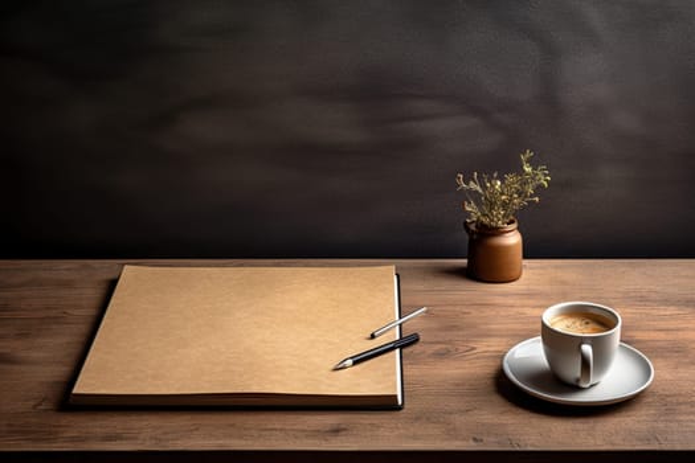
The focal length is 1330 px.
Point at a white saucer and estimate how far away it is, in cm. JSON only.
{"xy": [559, 392], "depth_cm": 125.1}
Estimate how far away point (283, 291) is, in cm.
144.6
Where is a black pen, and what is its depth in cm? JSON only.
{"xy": [377, 351], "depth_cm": 131.4}
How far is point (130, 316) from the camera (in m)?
1.393
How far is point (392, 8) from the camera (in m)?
1.483
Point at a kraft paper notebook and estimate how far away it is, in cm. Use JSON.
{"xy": [244, 337], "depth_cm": 134.8}
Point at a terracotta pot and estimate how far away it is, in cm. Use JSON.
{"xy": [494, 253], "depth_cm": 146.2}
